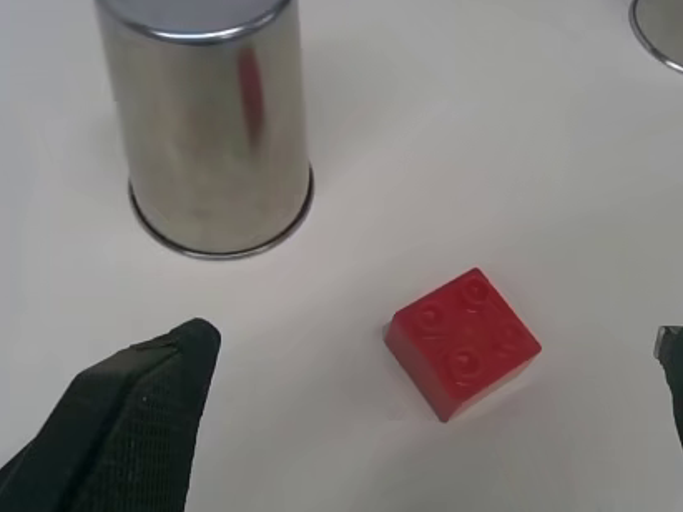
* **lens-to-point at (431, 261) distance (centimetres):** 21.6
* **direct distance the point at (431, 261)–the point at (213, 102) (centimetres):** 8.8
* **lens-to-point at (70, 409) distance (centimetres):** 7.1
* **depth difference (the point at (653, 32) farther than the point at (213, 102)) (centimetres):** 10.7
